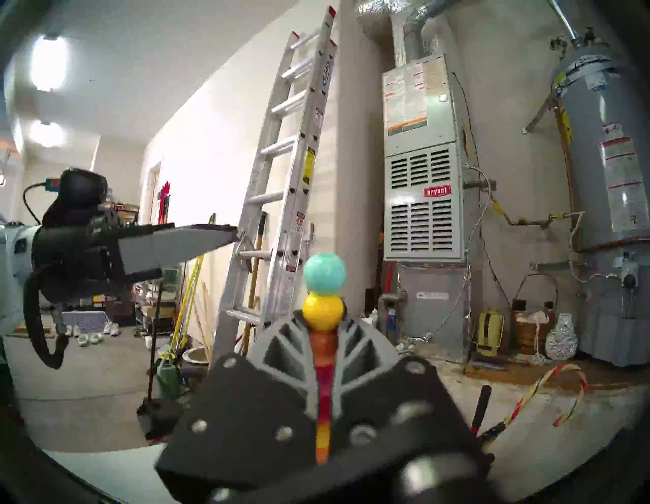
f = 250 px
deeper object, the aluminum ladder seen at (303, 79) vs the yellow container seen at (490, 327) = aluminum ladder
